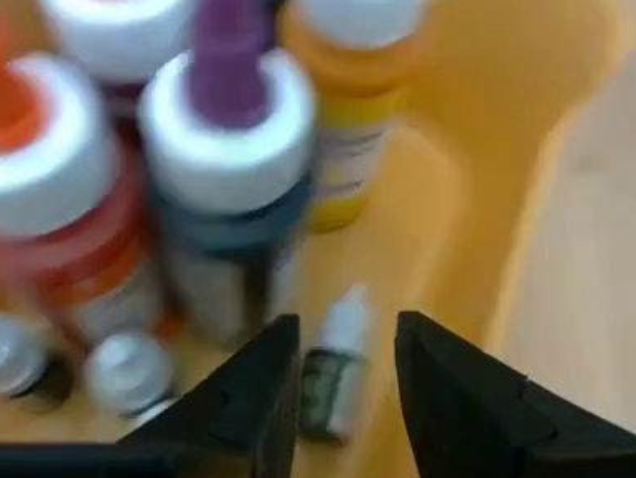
Question: If the gripper moved left, as seen from its wrist camera, would that carry it toward the white-capped vial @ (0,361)?
Answer: yes

Question: If someone wants to set a spoon beside the white-capped vial on the same side as the gripper, which side, right or left, in the camera's view should they use?
Answer: right

